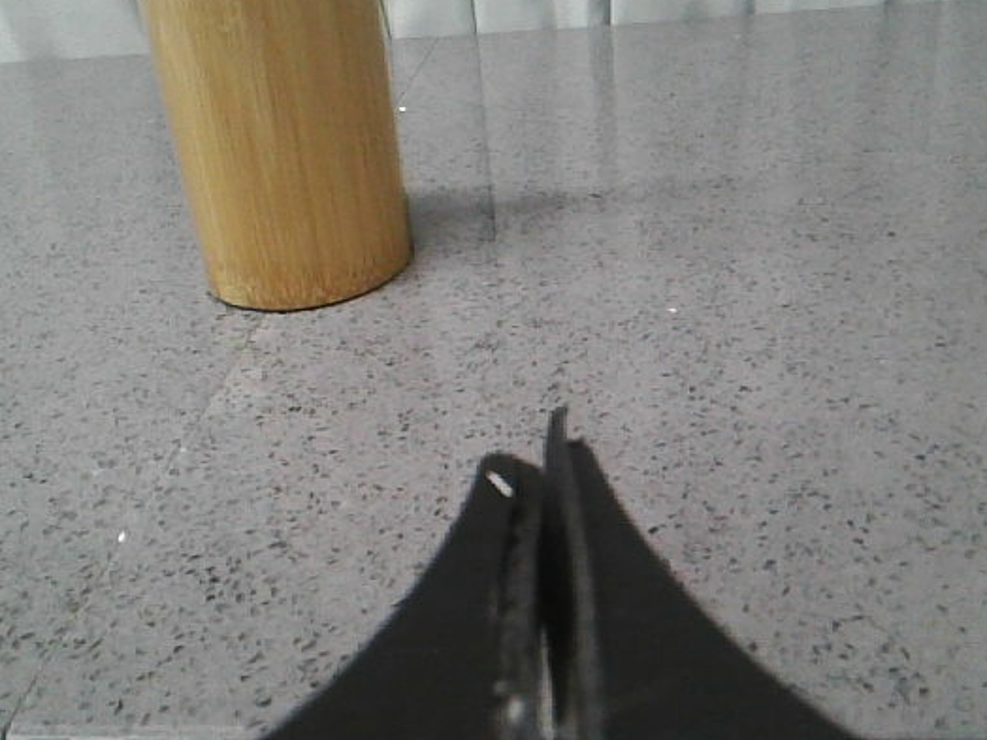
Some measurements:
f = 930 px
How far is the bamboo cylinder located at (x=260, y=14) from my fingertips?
The gap is 227 millimetres.
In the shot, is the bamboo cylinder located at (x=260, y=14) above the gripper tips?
Yes.
